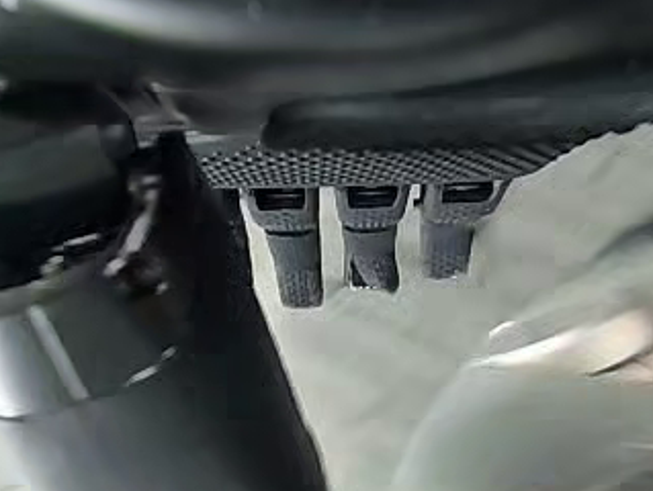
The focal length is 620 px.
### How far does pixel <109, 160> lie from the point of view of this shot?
6.1 cm.

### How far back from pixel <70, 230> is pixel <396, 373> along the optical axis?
58.3 cm.

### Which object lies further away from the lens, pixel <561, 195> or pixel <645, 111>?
Pixel <561, 195>.

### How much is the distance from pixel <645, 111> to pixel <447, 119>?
2.0 cm.

